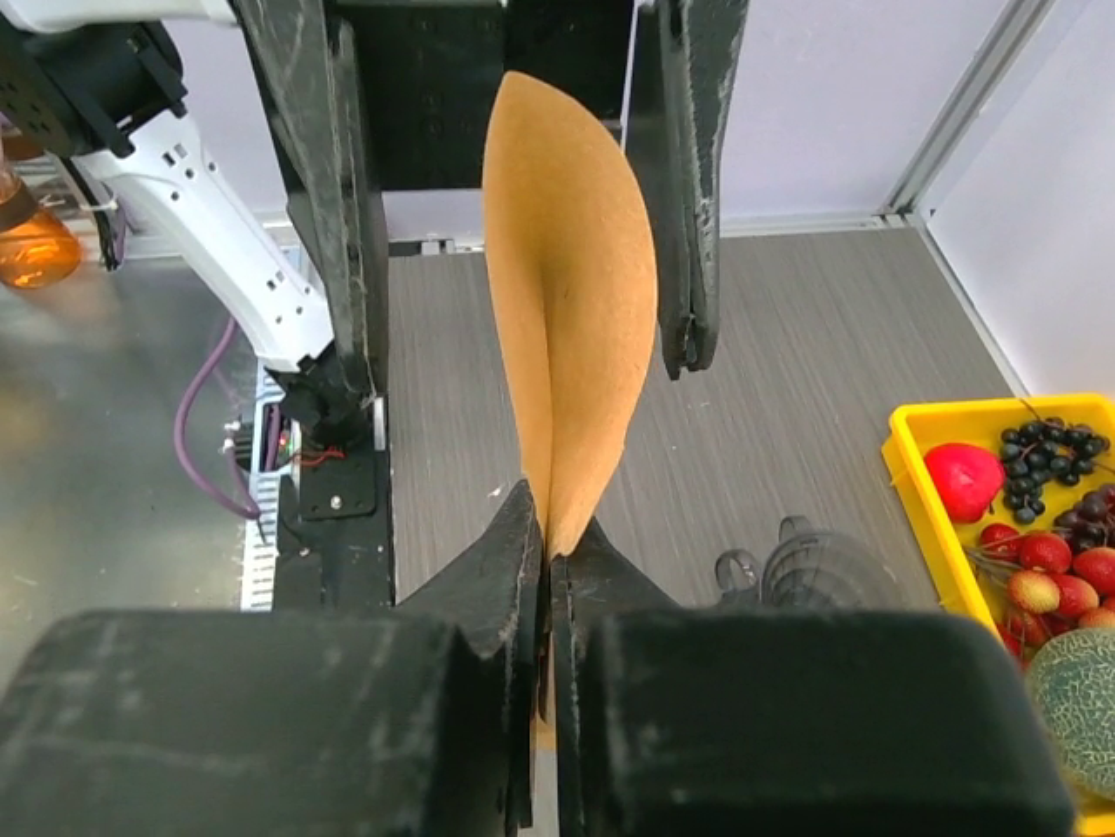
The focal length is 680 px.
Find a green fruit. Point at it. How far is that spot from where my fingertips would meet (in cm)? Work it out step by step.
Where the fingertips would meet: pixel (547, 500), depth ≈ 14.9 cm
Green fruit: pixel (1070, 675), depth ≈ 49.2 cm
Ahead = object depth − fingertip depth = 49.2 − 14.9 = 34.3 cm
Right of the fingertips ≈ 37.5 cm
Down from the fingertips ≈ 17.0 cm
Total distance = √(ahead² + right² + down²) = √(34.3² + 37.5² + 17.0²) = 53.6 cm
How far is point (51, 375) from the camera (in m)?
0.69
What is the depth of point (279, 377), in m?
0.57
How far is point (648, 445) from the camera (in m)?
0.70
